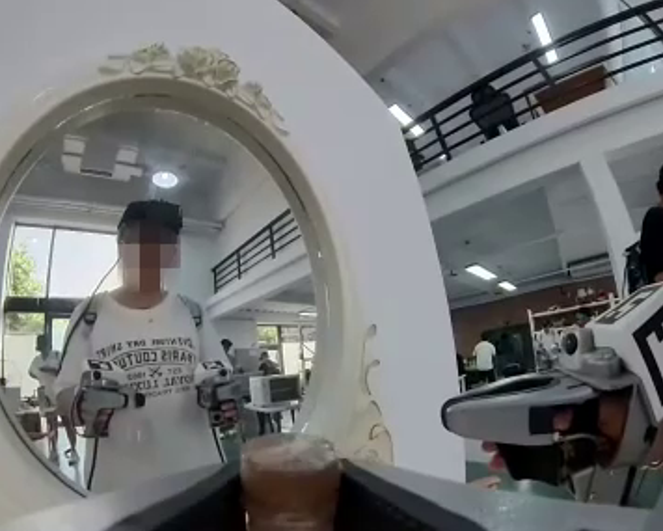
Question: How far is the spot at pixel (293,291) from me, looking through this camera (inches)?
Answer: 17.0 in

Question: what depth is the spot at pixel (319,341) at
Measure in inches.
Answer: 16.7 in

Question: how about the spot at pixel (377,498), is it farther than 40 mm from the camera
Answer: Yes

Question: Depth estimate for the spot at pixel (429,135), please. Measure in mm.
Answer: 3597 mm

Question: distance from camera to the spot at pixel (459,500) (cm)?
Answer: 5.6 cm

